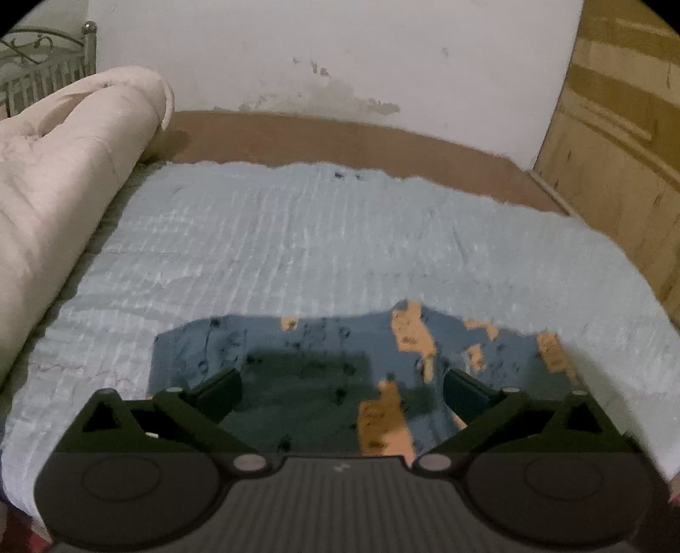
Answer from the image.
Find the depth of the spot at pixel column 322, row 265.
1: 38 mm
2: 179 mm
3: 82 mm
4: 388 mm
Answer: 4
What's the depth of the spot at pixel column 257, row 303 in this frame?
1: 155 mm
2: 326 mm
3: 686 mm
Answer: 2
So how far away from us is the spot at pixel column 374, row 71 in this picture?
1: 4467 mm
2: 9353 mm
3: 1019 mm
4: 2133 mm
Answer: 3
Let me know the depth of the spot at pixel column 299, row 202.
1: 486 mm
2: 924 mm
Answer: 1
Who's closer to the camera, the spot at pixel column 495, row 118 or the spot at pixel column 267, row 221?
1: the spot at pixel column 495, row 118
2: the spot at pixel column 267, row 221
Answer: 2
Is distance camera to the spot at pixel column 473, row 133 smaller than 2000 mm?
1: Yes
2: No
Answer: 1
